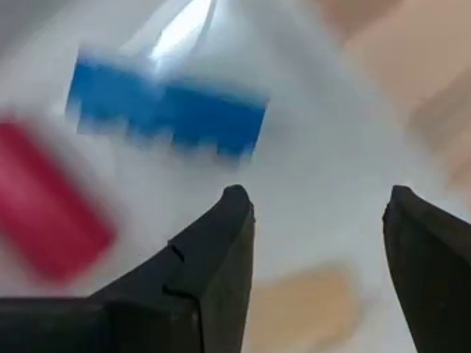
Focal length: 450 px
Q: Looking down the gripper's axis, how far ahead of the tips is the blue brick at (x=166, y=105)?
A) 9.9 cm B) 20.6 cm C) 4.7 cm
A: C) 4.7 cm
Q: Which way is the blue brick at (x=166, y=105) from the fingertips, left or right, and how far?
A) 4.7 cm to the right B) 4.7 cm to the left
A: B) 4.7 cm to the left
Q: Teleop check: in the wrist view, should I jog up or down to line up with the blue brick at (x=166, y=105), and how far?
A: 1.3 cm up.
